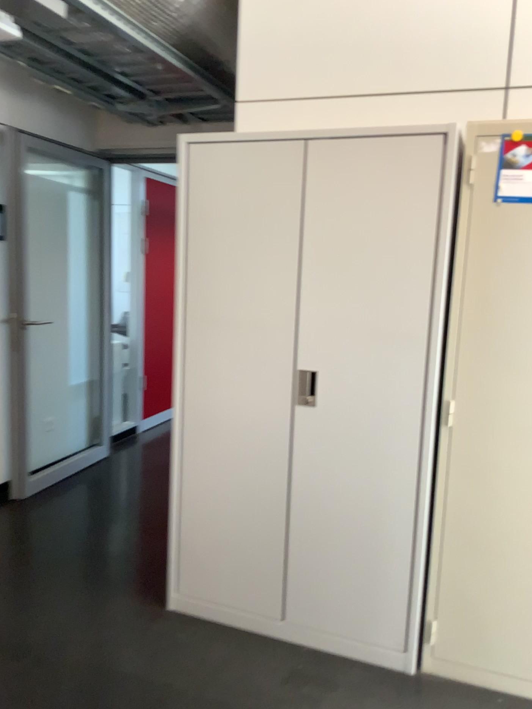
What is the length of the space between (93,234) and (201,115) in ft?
4.03

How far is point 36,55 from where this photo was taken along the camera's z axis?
2724mm

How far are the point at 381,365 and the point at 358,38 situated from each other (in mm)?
1387

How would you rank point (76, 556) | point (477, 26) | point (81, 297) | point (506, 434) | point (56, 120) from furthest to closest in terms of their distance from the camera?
point (81, 297)
point (56, 120)
point (76, 556)
point (477, 26)
point (506, 434)

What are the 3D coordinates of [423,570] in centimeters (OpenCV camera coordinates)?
(55, 76, 212)

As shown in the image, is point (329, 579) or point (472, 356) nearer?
point (472, 356)

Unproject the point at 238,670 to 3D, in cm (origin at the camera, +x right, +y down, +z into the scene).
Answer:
(-10, 111, 214)

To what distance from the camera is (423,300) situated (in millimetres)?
1994

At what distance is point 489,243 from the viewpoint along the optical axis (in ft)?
6.33

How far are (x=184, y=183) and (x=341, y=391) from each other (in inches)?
38.1

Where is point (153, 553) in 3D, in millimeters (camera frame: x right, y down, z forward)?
(-546, 964, 2941)

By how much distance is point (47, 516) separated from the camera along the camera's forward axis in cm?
333

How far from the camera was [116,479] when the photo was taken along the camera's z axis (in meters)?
3.97

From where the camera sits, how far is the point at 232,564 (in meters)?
2.37

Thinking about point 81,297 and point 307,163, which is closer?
point 307,163

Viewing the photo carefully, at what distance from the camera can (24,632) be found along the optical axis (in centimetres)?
229

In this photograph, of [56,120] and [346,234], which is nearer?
[346,234]

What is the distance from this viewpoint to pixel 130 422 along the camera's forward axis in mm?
4986

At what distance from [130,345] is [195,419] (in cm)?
273

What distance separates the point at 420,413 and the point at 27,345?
98.2 inches

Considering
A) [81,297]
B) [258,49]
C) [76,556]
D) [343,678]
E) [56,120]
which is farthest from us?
[81,297]

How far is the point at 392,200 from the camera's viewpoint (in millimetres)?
1996

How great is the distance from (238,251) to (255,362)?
1.36 feet
